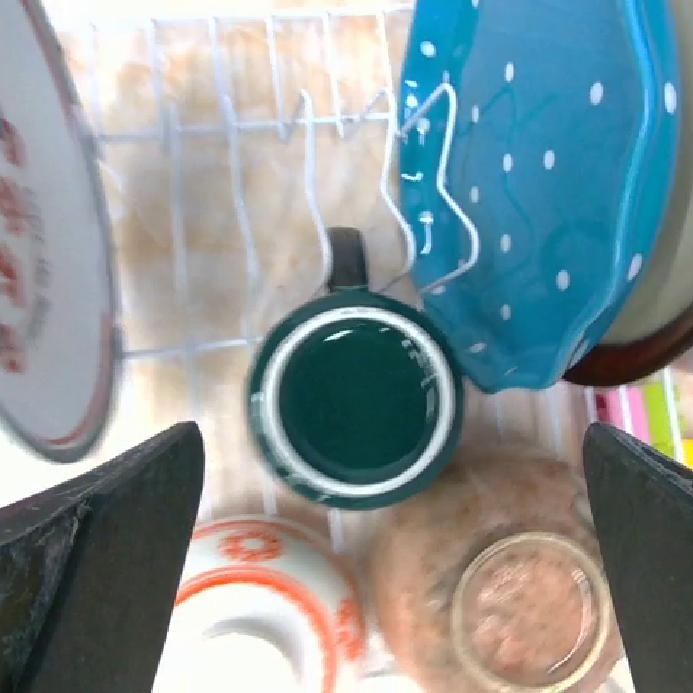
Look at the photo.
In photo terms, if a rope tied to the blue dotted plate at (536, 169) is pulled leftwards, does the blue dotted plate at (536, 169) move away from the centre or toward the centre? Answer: Toward the centre
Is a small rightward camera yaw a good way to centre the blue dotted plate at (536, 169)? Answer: Yes
